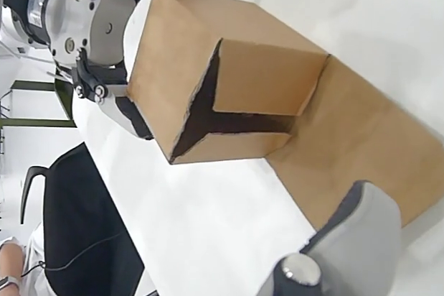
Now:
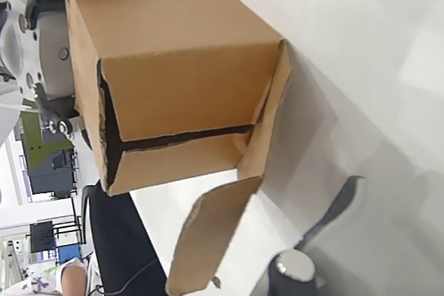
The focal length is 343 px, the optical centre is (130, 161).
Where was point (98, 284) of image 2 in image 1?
[40, 261]
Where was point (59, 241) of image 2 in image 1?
out of view
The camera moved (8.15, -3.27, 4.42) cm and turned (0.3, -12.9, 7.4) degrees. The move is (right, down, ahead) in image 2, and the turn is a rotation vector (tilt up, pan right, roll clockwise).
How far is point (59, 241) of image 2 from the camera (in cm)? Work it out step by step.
Same point in image 1: out of view, so can't triangulate
Depth by eye ≈ 446.5 cm
